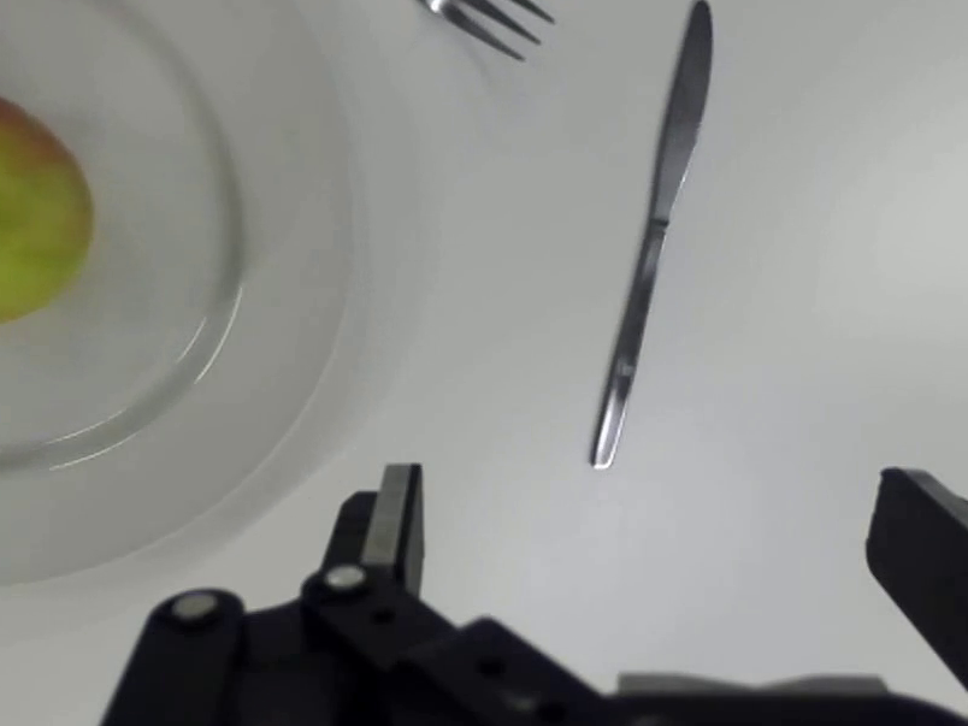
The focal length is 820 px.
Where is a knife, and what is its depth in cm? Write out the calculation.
Position in the image: (655, 236)
Edges: (596, 467), (709, 6)
Apparent size = √((709 - 596)² + (467 - 6)²) = 475 px
Real size ≈ 20.8 cm
Distance from the camera = focal length · real size / apparent size = 820 · 20.8 / 475 = 35.9 cm
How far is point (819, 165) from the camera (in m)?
0.39
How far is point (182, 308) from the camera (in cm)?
30.3
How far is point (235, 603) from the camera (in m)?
0.11
